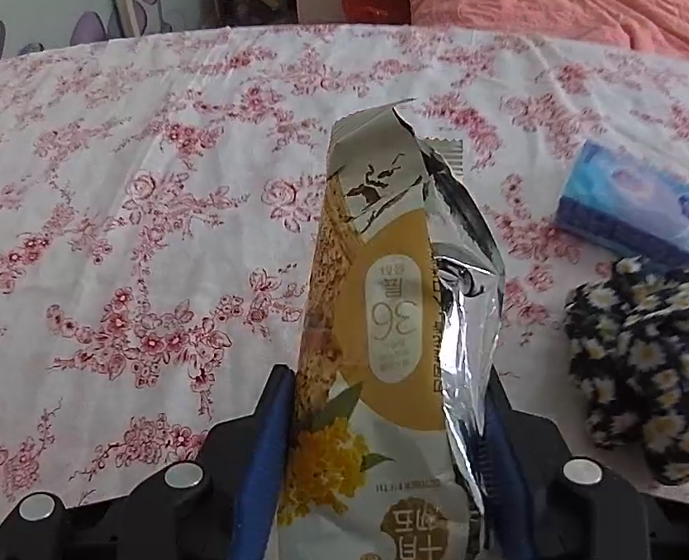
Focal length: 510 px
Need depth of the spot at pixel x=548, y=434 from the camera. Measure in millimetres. 84 mm.
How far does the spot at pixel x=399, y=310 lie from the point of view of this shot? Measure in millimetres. 100 mm.
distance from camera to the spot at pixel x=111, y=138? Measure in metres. 0.289 m.
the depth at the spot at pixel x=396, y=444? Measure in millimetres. 87 mm.
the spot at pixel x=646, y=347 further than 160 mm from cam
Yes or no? No.
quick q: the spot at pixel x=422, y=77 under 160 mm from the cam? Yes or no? No.
